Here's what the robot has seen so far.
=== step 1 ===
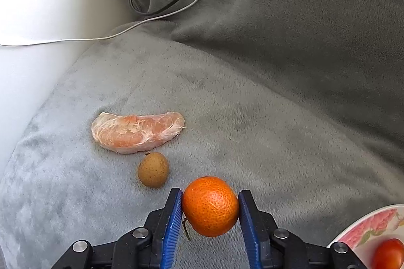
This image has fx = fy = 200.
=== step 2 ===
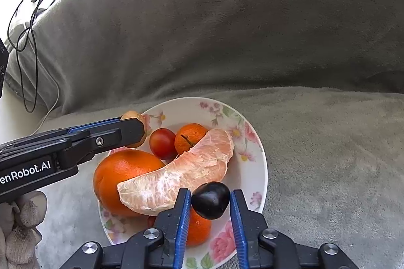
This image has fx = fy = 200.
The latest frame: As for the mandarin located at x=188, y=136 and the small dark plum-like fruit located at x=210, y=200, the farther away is the mandarin.
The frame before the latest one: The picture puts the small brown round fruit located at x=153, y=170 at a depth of 15.7 centimetres.
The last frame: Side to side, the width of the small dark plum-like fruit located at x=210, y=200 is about 2.3 centimetres.
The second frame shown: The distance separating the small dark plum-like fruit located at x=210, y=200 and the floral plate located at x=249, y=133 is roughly 8.3 centimetres.
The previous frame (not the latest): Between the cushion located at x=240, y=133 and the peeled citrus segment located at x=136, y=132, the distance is 9.1 centimetres.
